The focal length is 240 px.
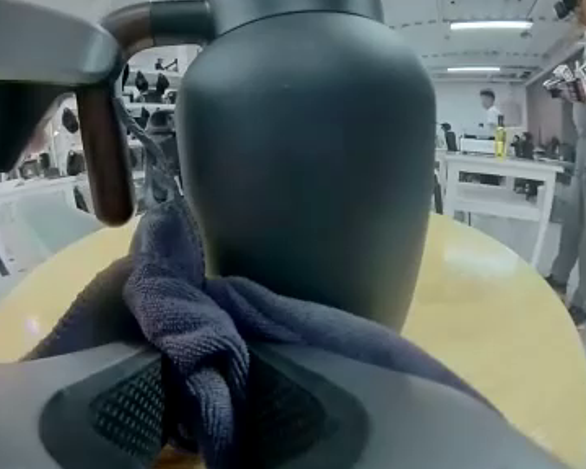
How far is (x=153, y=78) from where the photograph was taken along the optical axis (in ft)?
7.241

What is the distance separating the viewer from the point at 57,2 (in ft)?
3.832

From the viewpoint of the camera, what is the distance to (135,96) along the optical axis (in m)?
2.187

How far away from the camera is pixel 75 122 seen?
156.5 centimetres

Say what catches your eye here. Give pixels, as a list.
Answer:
- bunched dark blue cloth (189,347)
- kettle (303,145)

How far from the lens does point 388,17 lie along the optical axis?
3.226 meters
